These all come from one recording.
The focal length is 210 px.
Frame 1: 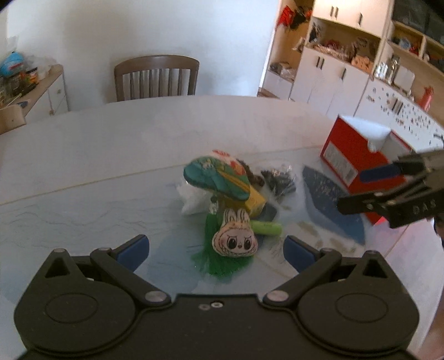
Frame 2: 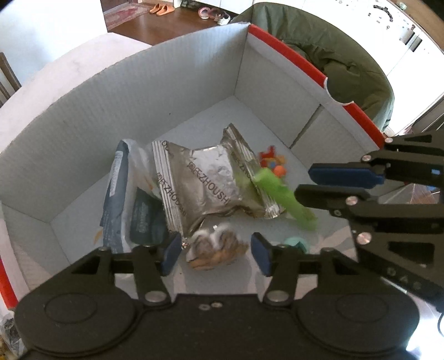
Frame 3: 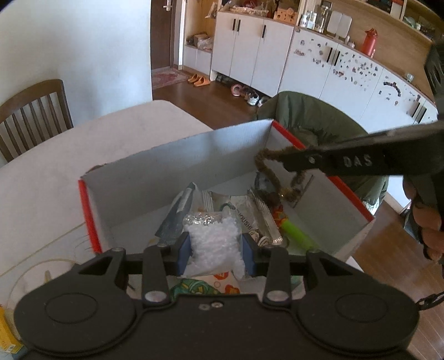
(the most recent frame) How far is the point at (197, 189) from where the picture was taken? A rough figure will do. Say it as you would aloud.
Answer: Twenty-five centimetres.
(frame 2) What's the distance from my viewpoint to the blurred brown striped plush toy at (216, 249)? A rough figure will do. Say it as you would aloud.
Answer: Fifteen centimetres.
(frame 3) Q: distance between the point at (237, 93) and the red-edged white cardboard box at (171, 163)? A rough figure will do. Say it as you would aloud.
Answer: Two hundred twenty centimetres.
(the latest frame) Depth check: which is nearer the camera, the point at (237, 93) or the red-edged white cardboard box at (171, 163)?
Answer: The red-edged white cardboard box at (171, 163).
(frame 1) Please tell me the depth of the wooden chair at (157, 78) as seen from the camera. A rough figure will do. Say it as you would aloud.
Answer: Ninety-six centimetres.
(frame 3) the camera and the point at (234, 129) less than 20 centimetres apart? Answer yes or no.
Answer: No.
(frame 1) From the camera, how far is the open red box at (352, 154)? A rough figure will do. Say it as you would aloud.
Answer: Thirty-four centimetres.
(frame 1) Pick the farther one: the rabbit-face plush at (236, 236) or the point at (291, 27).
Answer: The point at (291, 27).
